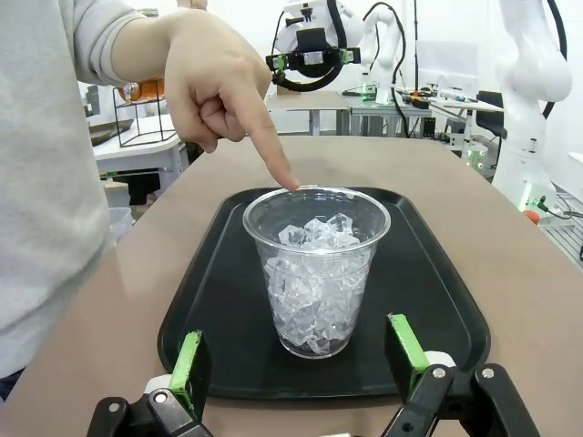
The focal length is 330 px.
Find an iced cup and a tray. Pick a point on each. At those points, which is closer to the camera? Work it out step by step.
Iced cup: at (316, 234), depth ≈ 23.3 cm
Tray: at (221, 299), depth ≈ 29.6 cm
Comparison: 23.3 < 29.6
Closer to the camera: iced cup
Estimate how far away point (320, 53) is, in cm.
48.1
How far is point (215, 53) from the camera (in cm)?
22.7
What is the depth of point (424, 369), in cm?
11.2
